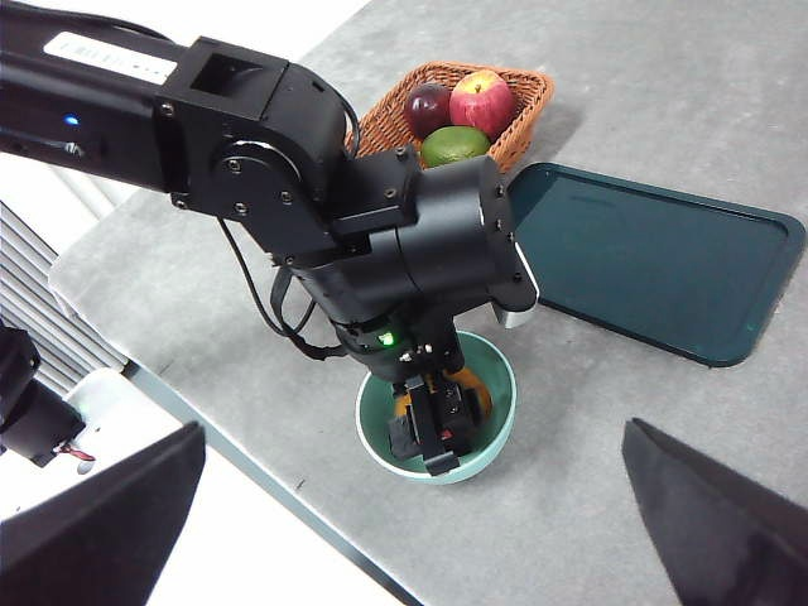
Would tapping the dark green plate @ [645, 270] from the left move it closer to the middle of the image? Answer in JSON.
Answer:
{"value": "no"}
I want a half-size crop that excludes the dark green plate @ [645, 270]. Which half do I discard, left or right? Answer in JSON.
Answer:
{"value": "right"}
